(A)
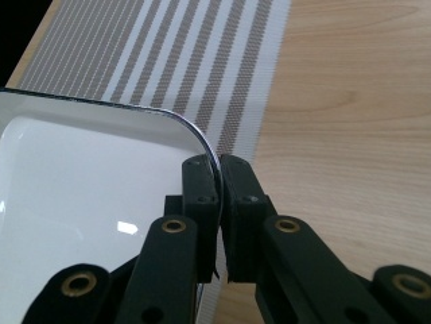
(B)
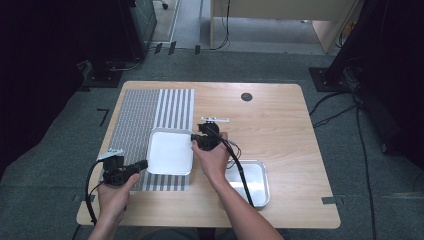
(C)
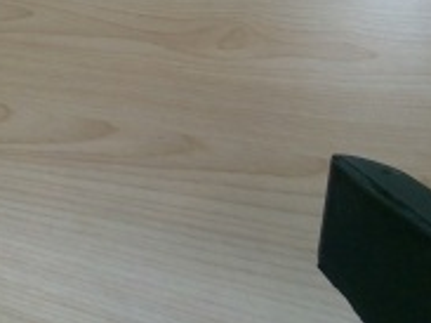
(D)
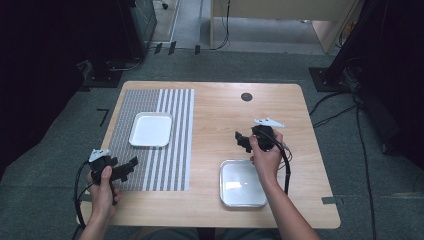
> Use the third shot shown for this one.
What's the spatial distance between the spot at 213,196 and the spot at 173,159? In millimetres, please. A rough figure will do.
23
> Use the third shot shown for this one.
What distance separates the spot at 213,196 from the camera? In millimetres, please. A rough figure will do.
192
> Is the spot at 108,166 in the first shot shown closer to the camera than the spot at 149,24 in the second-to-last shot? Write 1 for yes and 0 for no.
1
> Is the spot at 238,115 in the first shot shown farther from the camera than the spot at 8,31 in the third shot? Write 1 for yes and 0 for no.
0
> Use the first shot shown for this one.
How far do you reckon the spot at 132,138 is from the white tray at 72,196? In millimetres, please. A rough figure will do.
48
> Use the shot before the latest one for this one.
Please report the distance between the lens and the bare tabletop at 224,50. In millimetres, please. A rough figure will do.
231
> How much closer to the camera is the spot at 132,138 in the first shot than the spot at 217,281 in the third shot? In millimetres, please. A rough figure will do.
30
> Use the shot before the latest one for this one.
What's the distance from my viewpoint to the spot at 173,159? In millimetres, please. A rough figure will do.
201
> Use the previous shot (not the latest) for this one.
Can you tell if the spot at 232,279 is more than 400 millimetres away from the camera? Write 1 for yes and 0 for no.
0
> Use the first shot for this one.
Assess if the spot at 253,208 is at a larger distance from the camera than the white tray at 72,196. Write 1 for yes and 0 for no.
0
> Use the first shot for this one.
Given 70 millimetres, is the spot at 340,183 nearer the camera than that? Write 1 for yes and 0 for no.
0
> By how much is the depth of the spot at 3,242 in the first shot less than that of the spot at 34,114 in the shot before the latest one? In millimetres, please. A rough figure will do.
58
